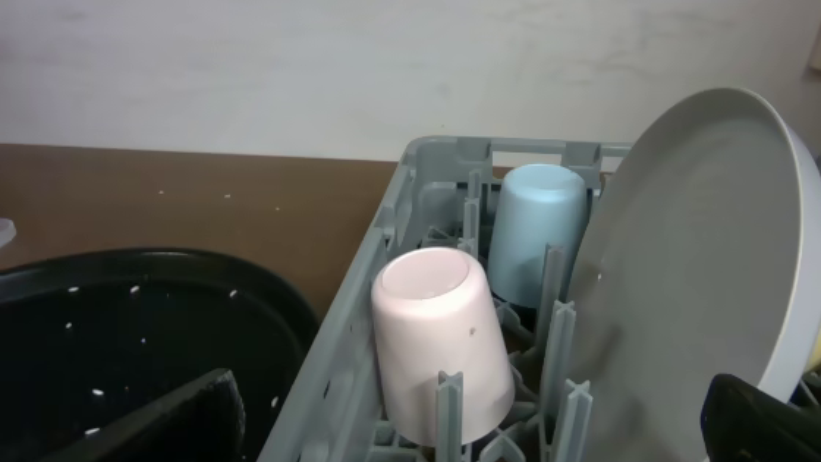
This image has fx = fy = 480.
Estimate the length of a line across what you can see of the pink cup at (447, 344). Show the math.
True span ≈ 6.5 cm
Edge pixels: (377, 358), (501, 334)
Apparent span = sqrt((501 - 377)^2 + (358 - 334)^2) = 126 px
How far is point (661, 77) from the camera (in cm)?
56.0
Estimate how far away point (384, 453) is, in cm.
25.4
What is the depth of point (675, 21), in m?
0.529
